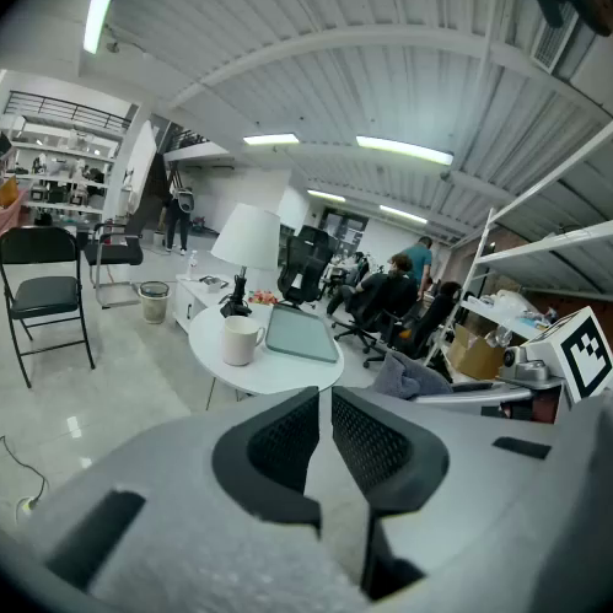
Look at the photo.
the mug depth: 14.9 inches
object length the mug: 4.6 inches
